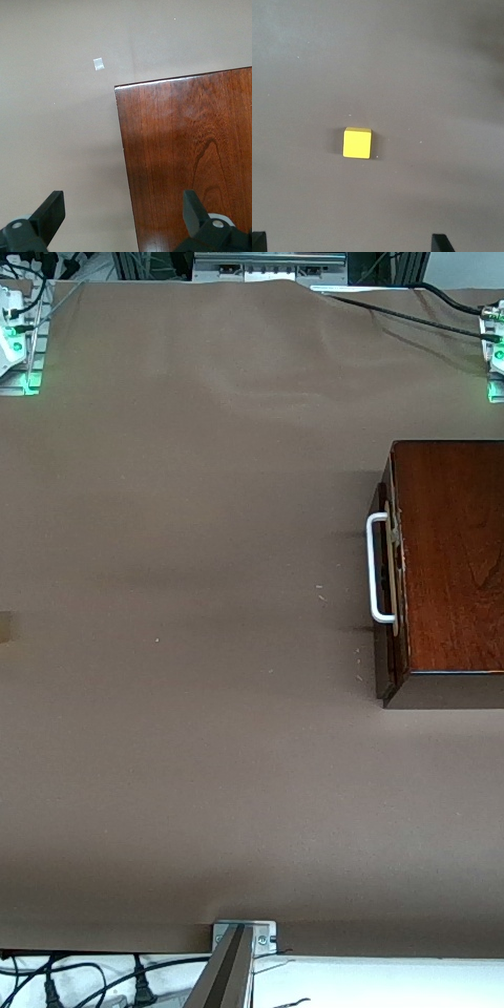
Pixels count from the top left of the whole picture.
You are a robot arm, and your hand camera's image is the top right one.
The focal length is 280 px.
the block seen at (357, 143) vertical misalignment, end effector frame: up: 1.0cm
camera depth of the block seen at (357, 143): 52.0cm
